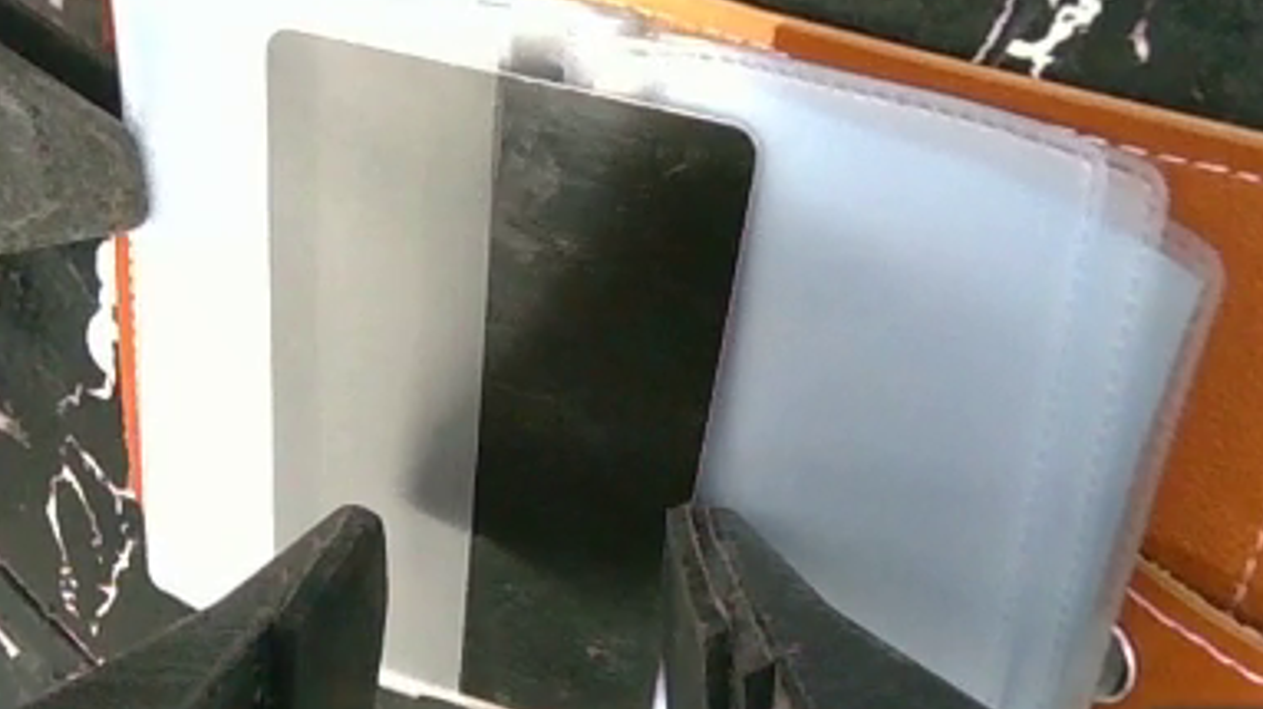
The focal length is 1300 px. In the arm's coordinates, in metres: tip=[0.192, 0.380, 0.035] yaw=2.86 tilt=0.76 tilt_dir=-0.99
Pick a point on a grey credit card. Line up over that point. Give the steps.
Grey credit card: at (506, 252)
Where the gripper would land: (558, 503)
Error right in the image: about -0.006 m
Error up in the image: about 0.031 m
Image right, in the arm's axes = (cos(yaw), sin(yaw)) = (cos(2.86), sin(2.86)) = (-0.961, 0.278)
Image up, in the arm's axes = (-sin(yaw), cos(yaw)) = (-0.278, -0.961)
Move = error right * image right + error up * image up = -0.006 * (-0.961, 0.278) + 0.031 * (-0.278, -0.961) = (-0.003, -0.031) m
Target = tip + move = (0.192, 0.380) + (-0.003, -0.031) = (0.189, 0.349) m
Length of the move = sqrt((-0.003)^2 + (-0.031)^2) = 0.031 m
Already lined up (within 0.02 m)? 0.031 >= 0.02, so no
